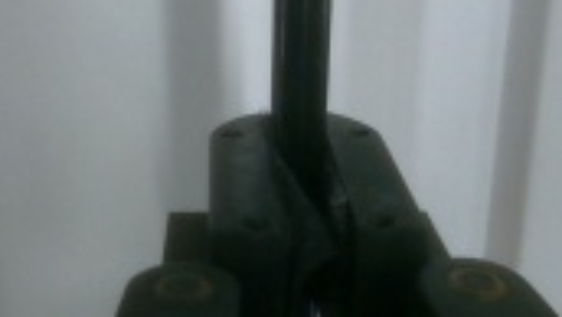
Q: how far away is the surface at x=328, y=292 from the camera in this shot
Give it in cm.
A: Roughly 9.3cm.
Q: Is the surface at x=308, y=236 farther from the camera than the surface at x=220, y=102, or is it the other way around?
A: The surface at x=220, y=102 is further.
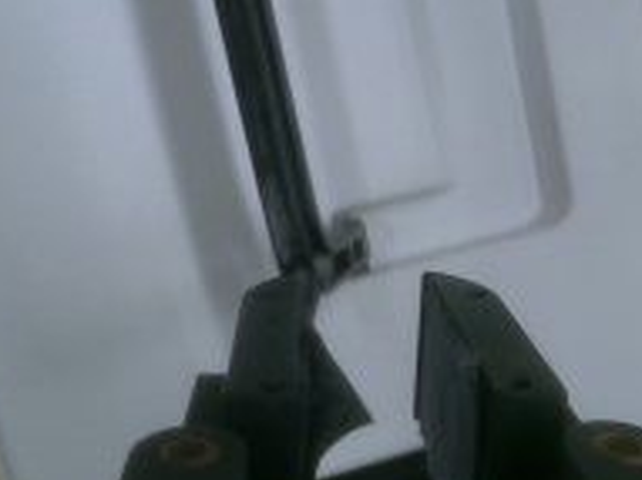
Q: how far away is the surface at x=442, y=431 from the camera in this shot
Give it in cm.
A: Roughly 9.1cm.
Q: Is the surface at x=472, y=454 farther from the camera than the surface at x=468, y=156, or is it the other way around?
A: The surface at x=468, y=156 is further.
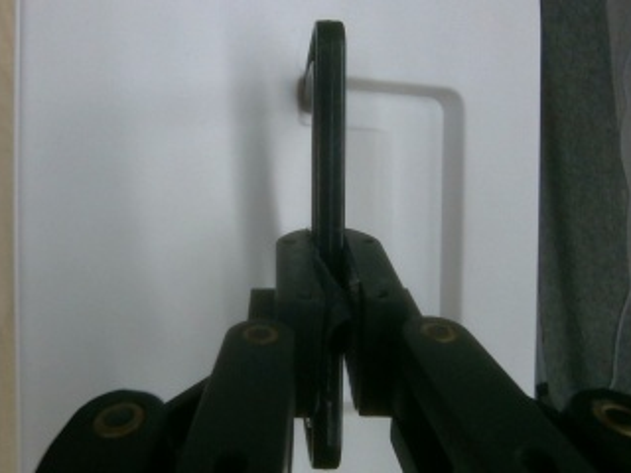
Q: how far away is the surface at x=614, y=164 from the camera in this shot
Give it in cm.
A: Roughly 149.8cm.
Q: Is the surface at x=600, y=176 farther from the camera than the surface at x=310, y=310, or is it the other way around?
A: The surface at x=600, y=176 is further.
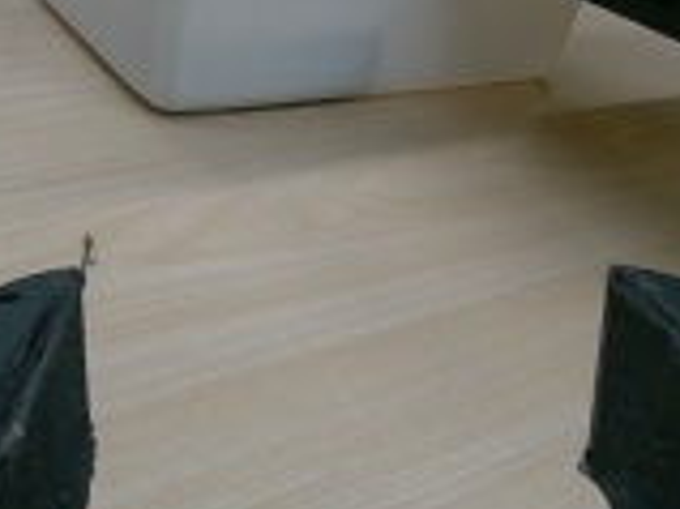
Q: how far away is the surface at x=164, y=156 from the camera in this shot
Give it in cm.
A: Roughly 34.1cm.
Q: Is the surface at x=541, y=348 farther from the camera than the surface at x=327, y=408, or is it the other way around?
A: The surface at x=541, y=348 is further.
